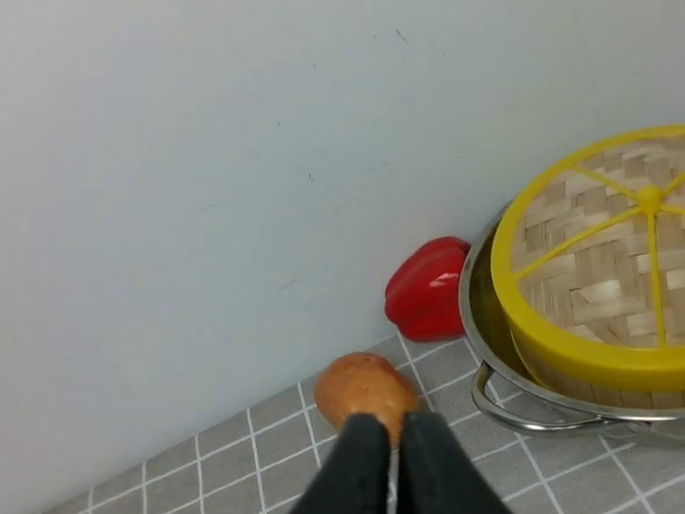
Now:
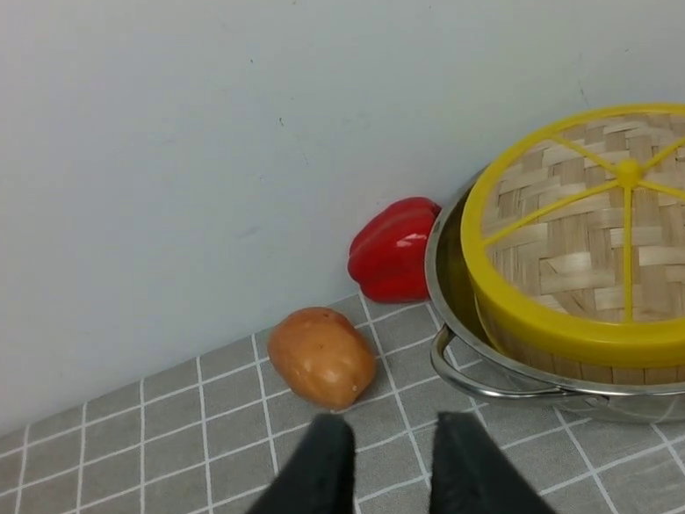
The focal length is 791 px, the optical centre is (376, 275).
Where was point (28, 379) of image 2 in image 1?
[88, 443]
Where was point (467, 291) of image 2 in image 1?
[502, 326]
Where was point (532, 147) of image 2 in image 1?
[554, 179]
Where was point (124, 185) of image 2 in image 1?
[165, 252]
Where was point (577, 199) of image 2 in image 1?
[602, 229]
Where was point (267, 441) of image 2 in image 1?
hidden
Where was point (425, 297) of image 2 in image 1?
[462, 334]
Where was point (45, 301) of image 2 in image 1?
[99, 368]
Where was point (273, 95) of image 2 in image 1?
[299, 154]
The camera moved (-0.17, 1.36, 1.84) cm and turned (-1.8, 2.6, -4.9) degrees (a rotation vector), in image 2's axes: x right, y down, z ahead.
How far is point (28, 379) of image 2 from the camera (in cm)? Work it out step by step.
In image 1: (88, 443)
Lens distortion: small
Corrected for the turn = (88, 443) rotated by (1.8, -2.6, 4.9) degrees = (36, 393)
Disparity in y = 393 - 379 = 14 px
Pixels from centre = 393 - 275 = 118 px
Depth = (focal length · move down - pixels from centre · move ahead) / disparity = (791 · 1.36 - 118 · 1.84) / 14 = (1075.76 - 217.12) / 14 = 858.64 / 14 = 61.3 cm
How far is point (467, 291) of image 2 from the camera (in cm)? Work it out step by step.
In image 1: (502, 326)
Lens distortion: small
Corrected for the turn = (502, 326) rotated by (1.8, -2.6, 4.9) degrees = (462, 310)
Disparity in y = 310 - 291 = 19 px
Pixels from centre = 310 - 275 = 35 px
Depth = (focal length · move down - pixels from centre · move ahead) / disparity = (791 · 1.36 - 35 · 1.84) / 19 = (1075.76 - 64.4) / 19 = 1011.36 / 19 = 53.2 cm
